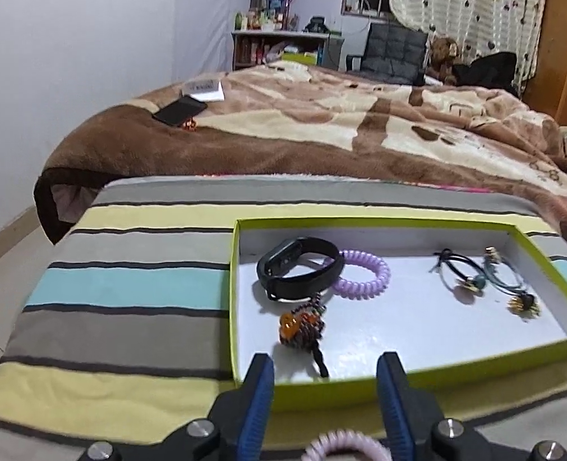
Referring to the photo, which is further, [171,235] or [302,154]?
[302,154]

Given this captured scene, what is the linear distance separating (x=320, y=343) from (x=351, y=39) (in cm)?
275.0

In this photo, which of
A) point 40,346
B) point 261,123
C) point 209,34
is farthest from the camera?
point 209,34

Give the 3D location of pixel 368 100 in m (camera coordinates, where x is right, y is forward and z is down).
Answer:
(0.266, 1.053, -0.431)

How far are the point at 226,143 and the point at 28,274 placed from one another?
92.8cm

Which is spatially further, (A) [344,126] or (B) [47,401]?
(A) [344,126]

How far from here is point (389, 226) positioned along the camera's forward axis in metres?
0.290

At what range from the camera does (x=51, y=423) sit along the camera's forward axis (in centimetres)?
14.5

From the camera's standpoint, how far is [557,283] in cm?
23.6

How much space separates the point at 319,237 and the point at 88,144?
617mm

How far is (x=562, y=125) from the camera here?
1.410m

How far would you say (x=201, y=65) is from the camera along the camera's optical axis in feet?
6.855

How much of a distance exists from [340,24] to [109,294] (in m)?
2.771

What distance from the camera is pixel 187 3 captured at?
1.709 m

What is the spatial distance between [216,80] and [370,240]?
2.783 feet

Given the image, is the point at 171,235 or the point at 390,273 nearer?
the point at 390,273

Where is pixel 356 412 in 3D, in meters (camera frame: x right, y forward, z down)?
(0.039, 0.167, 0.100)

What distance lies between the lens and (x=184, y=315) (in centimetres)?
22.7

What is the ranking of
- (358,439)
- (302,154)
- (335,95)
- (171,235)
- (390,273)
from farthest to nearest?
(335,95), (302,154), (171,235), (390,273), (358,439)

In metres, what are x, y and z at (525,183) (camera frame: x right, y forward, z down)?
(0.557, 0.658, -0.129)

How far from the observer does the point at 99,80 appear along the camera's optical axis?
135.9 cm

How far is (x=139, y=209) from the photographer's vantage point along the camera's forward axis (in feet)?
1.127

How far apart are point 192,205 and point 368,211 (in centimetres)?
18.6
